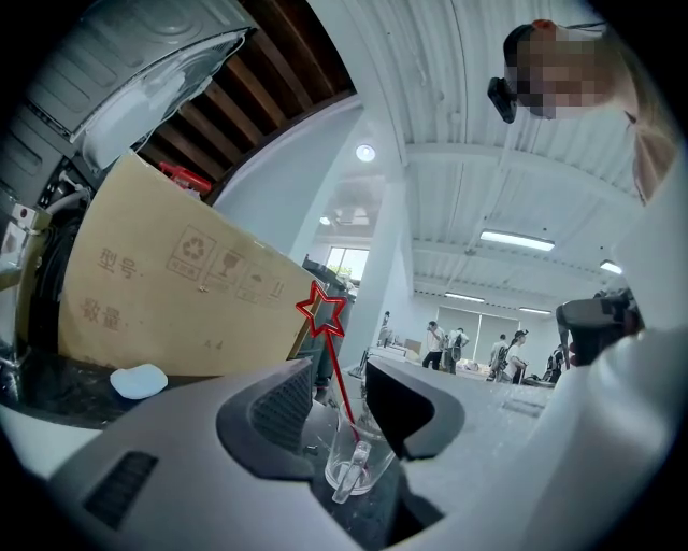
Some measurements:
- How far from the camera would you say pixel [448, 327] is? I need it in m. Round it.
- approx. 5.3 m
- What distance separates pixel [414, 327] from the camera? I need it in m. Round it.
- approx. 5.4 m
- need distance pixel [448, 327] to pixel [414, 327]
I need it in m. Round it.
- approx. 1.4 m
